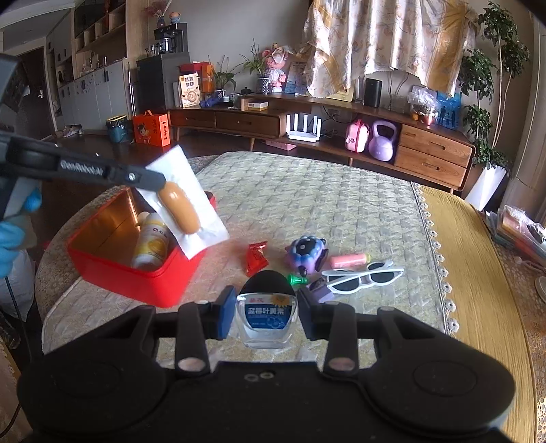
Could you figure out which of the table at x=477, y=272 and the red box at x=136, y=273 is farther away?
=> the table
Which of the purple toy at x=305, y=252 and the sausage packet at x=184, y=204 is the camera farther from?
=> the purple toy
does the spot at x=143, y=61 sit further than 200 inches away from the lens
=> no
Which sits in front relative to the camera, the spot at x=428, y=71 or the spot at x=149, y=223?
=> the spot at x=149, y=223
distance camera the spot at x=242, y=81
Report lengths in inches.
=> around 77.6 inches
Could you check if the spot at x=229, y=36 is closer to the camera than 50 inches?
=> no
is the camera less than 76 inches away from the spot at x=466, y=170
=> yes
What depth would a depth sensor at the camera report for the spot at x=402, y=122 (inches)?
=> around 52.1 inches
